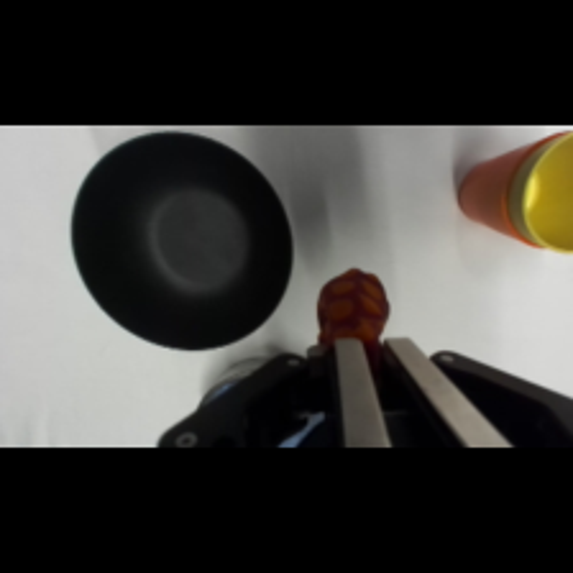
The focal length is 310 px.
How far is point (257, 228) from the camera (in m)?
0.29
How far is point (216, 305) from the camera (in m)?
0.31
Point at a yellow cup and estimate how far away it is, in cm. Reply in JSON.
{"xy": [541, 190], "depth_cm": 26.3}
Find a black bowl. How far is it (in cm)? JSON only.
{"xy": [180, 239], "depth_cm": 30.5}
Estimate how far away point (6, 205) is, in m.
0.30
